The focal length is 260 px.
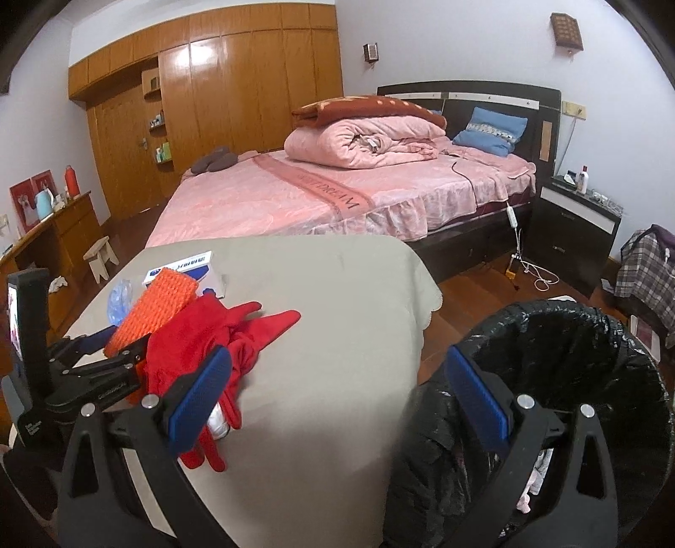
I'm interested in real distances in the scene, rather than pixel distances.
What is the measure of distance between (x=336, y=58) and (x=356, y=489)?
3837 millimetres

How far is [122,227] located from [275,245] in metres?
3.469

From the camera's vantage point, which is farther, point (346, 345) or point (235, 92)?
point (235, 92)

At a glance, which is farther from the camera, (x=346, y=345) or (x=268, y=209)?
(x=268, y=209)

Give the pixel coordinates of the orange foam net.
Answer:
(164,304)

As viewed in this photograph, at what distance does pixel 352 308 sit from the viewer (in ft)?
0.929

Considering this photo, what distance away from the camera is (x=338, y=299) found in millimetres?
298

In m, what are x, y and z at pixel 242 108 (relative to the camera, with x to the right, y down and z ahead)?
(-1.143, -1.996, 2.431)

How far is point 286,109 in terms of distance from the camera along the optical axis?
2.671 m

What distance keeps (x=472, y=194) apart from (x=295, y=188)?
715 millimetres

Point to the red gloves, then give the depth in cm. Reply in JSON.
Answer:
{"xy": [210, 333], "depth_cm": 19.8}

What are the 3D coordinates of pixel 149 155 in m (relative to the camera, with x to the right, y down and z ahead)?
(-2.551, -1.621, 2.480)

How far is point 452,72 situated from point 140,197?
3.929 m

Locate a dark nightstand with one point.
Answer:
[573,228]

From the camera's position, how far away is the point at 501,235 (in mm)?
1117

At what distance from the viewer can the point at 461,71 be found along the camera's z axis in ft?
4.371

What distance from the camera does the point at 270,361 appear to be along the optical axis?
231 mm

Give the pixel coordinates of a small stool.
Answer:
(101, 257)

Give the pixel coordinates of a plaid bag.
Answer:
[646,269]

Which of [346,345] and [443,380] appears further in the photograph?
[346,345]

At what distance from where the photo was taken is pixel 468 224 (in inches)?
39.70

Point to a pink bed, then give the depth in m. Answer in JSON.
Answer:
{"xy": [316, 198], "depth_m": 0.785}

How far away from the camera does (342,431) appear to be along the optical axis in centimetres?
17.2
